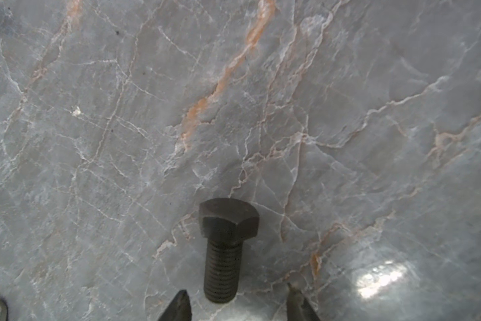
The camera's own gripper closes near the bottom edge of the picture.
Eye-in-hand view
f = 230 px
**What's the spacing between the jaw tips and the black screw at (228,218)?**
3.6 cm

